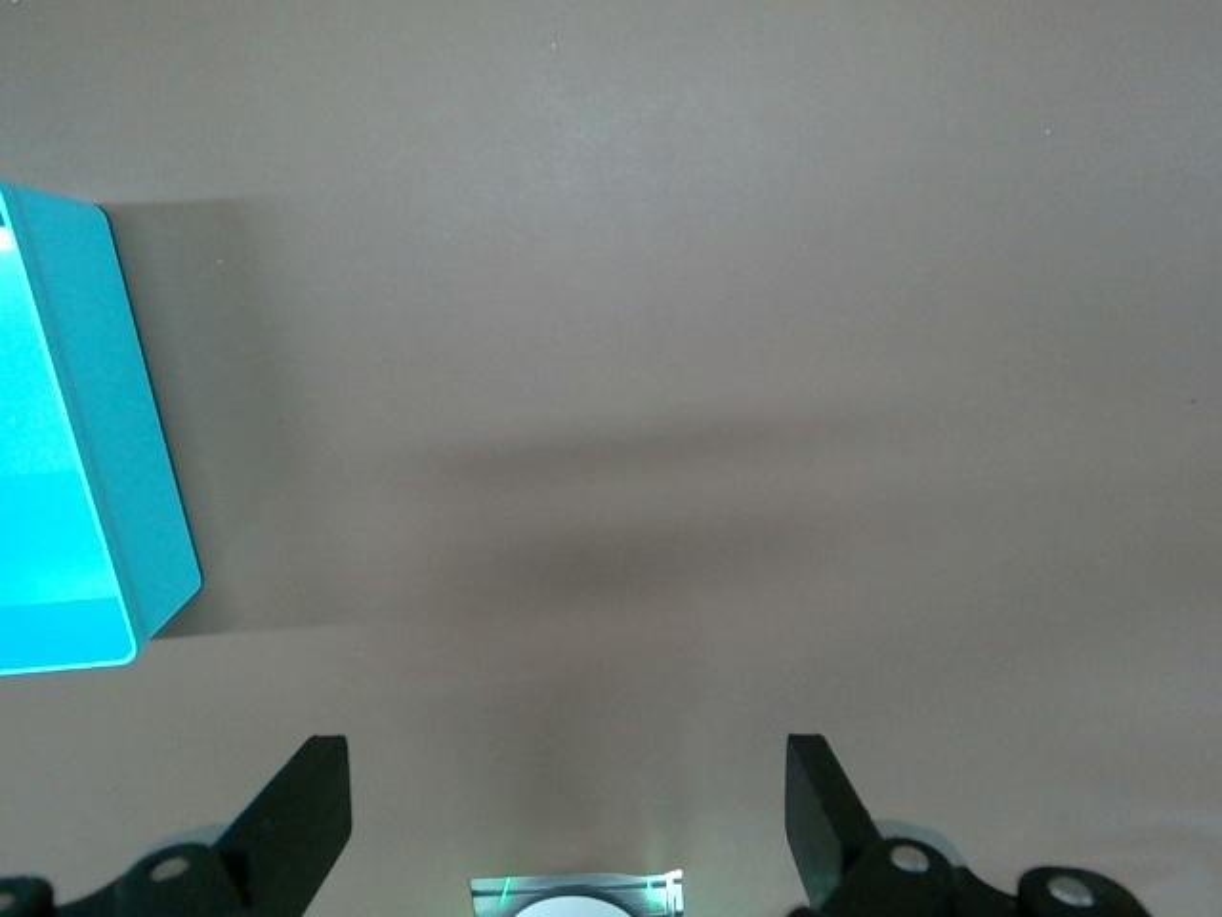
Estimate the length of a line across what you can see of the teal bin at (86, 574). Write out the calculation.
Real span ≈ 31.9 cm
Opposite edges: (100, 209), (100, 665)
Span in the image = 665 − 209 = 456 px
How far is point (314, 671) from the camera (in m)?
0.625
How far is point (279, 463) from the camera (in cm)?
57.4
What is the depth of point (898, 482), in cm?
57.5
